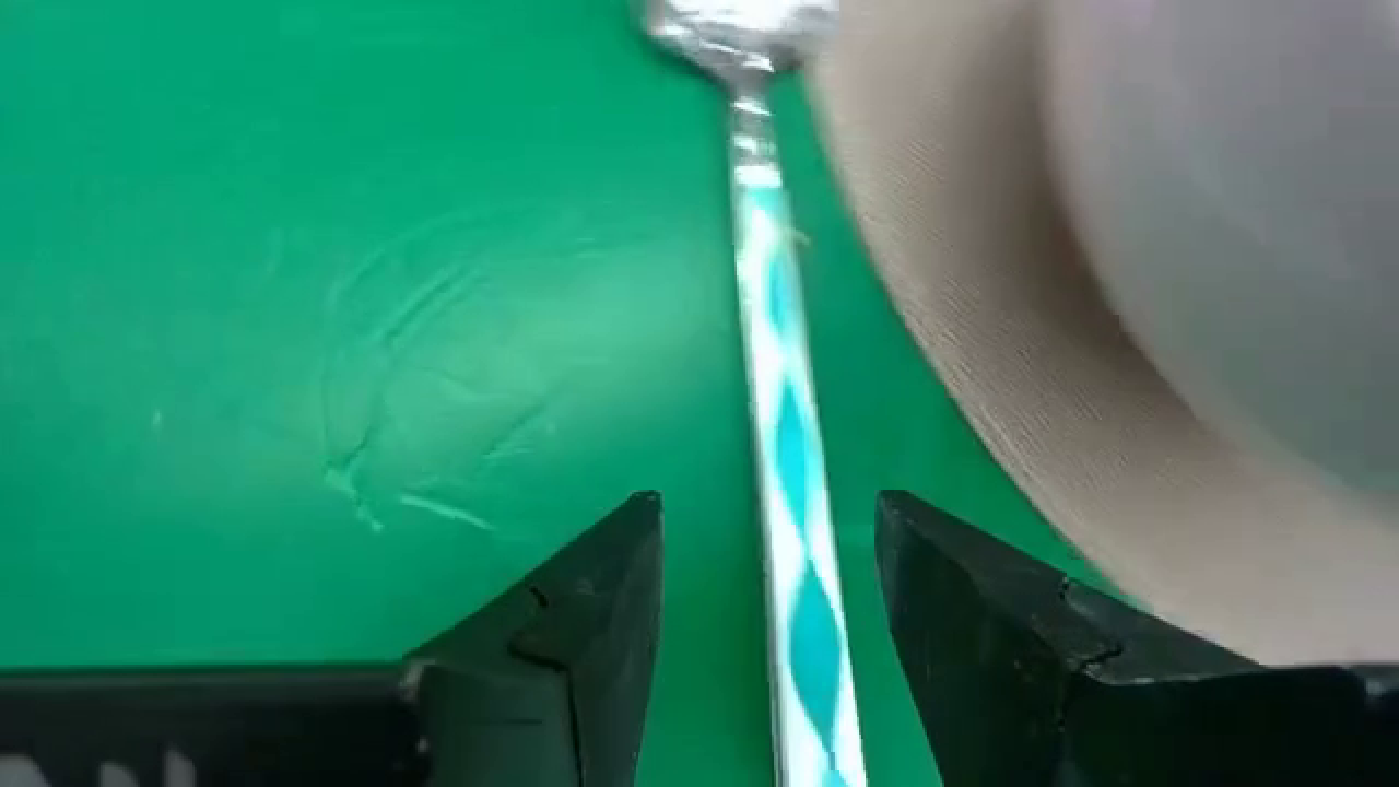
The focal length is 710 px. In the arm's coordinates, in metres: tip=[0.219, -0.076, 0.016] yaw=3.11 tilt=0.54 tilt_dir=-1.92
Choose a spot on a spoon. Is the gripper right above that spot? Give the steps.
Spoon: at (781, 514)
Going straight down, the gripper lands at: (734, 522)
Offset right in the picture ≈ 0.009 m
Offset up in the picture ≈ 0.001 m
Picture right, in the arm's axes = (cos(yaw), sin(yaw)) = (cos(3.11), sin(3.11)) = (-1.000, 0.032)
Picture up, in the arm's axes = (-sin(yaw), cos(yaw)) = (-0.032, -1.000)
Move = offset right · picture right + offset up · picture up = 0.009 · (-1.000, 0.032) + 0.001 · (-0.032, -1.000) = (-0.009, -0.001) m
Target = tip + move = (0.219, -0.076) + (-0.009, -0.001) = (0.210, -0.077) m
Distance to move = √((-0.009)² + (-0.001)²) = 0.009 m
Lined up (within 0.02 m)? 0.009 < 0.02, so yes
